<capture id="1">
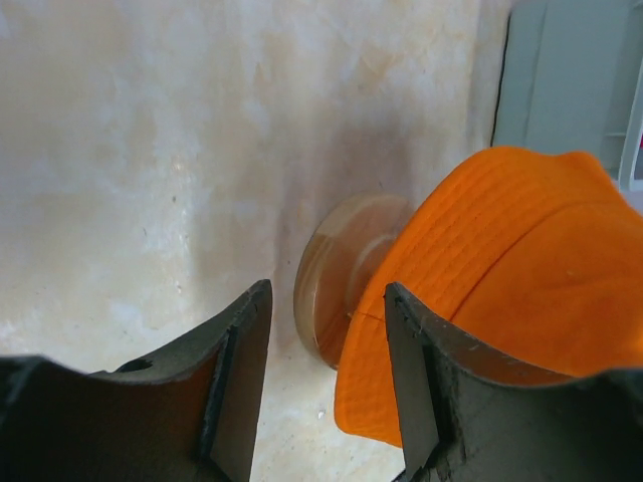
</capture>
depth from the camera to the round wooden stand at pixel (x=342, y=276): 29cm.
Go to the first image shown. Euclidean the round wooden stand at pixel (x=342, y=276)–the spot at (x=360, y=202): 6cm.
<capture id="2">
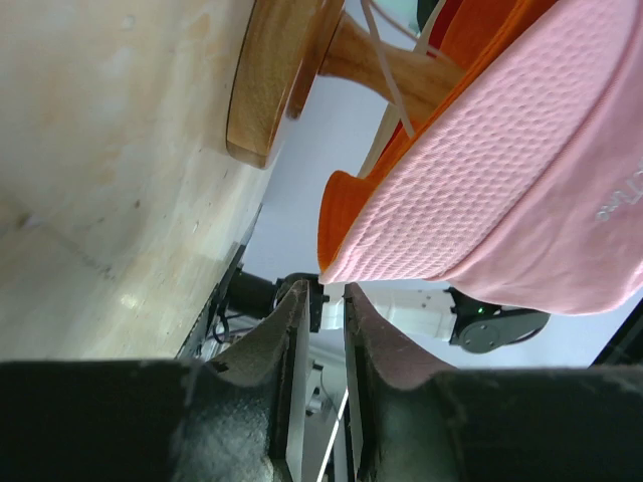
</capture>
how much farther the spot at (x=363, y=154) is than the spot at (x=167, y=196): 72cm.
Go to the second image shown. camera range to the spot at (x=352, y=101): 80cm.
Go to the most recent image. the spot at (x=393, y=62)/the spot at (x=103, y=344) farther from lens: The spot at (x=393, y=62).
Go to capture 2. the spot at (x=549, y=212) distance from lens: 17cm.
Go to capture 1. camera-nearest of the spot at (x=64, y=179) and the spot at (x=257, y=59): The spot at (x=64, y=179).
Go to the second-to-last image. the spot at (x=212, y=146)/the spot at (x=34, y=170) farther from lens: The spot at (x=212, y=146).
